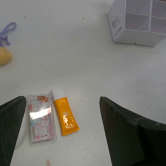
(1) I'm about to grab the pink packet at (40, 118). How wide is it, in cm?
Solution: 6.2 centimetres.
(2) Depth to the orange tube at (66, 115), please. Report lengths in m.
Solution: 0.341 metres.
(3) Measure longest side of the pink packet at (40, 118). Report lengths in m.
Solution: 0.113 metres.
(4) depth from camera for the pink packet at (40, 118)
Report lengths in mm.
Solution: 328 millimetres.
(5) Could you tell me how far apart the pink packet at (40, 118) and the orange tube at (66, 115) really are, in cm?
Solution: 6.2 centimetres.
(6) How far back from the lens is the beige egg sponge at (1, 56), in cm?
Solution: 33.7 centimetres.
